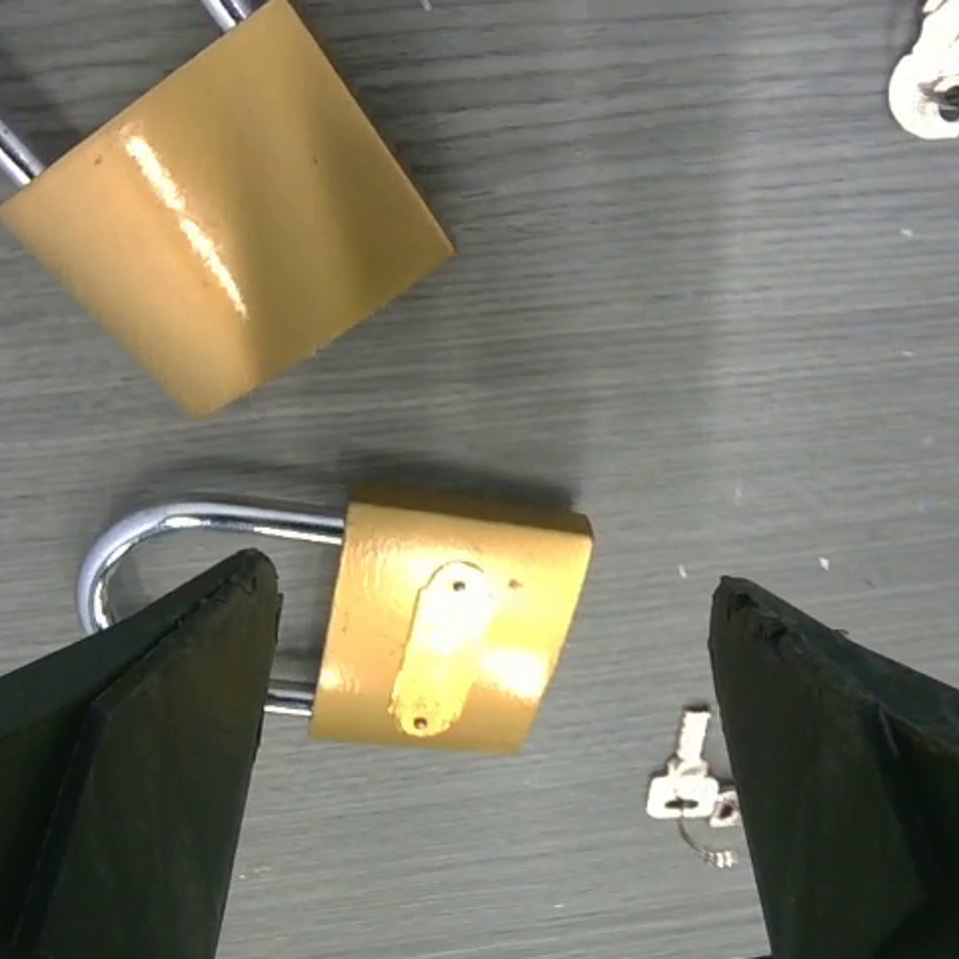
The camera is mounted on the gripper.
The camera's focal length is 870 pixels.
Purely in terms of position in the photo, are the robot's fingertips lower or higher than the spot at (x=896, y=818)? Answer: Higher.
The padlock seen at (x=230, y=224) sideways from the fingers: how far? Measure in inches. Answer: 1.6 inches left.
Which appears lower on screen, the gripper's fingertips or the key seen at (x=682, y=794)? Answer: The key seen at (x=682, y=794).
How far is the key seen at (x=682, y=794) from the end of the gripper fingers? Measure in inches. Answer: 4.9 inches.
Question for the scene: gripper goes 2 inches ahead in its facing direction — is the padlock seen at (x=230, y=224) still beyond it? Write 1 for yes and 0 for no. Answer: 0
